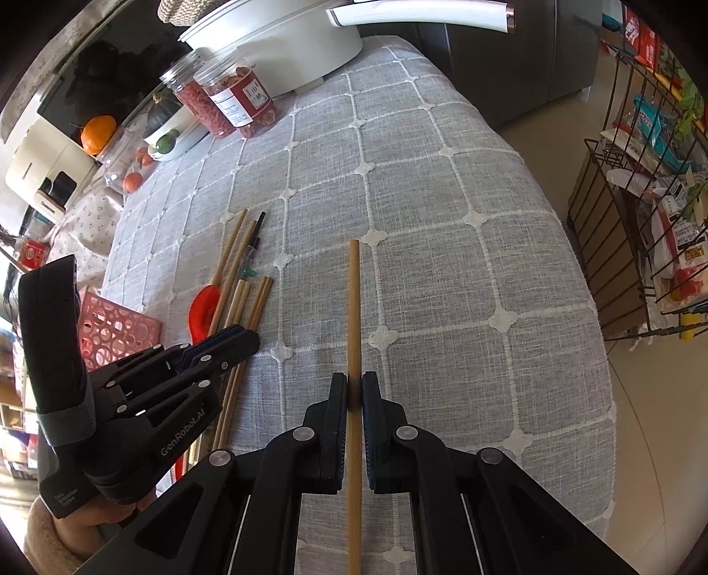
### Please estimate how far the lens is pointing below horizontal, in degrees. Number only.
63

